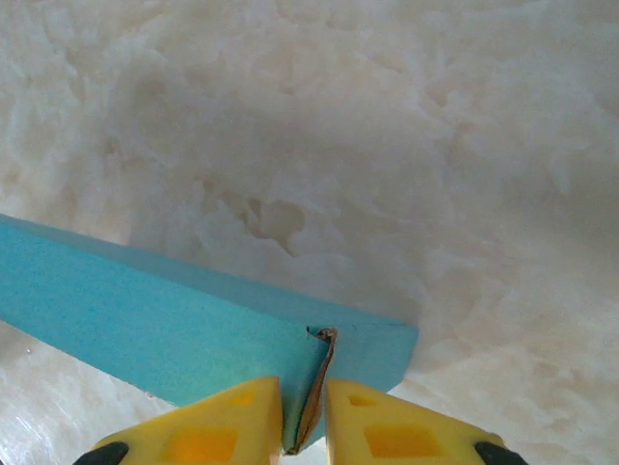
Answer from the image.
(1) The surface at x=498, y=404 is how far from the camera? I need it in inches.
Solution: 7.5
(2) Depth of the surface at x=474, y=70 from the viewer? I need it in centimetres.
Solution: 20.7
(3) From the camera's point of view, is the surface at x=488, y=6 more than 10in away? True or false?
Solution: False.
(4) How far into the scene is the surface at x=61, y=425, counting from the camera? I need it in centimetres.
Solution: 29.8
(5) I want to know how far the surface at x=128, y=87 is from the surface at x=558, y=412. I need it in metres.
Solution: 0.324
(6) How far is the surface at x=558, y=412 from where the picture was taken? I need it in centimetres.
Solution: 18.0
